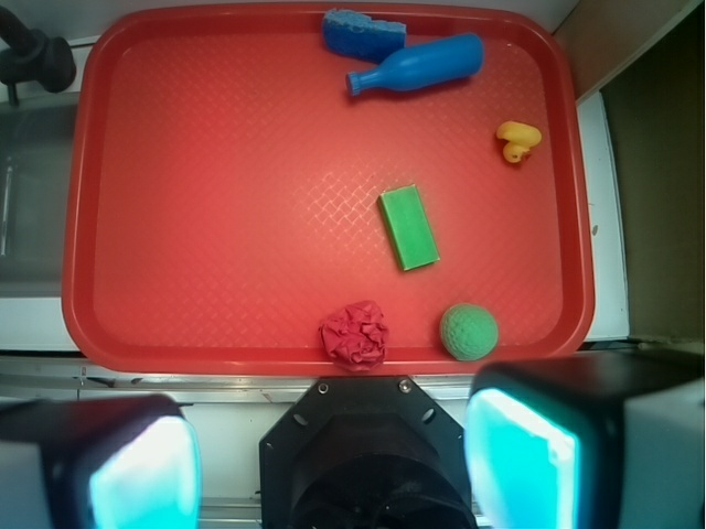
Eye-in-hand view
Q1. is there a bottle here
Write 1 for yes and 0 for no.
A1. 1

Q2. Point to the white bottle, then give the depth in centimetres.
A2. White bottle not found.

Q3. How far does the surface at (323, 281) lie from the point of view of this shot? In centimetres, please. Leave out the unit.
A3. 29.1

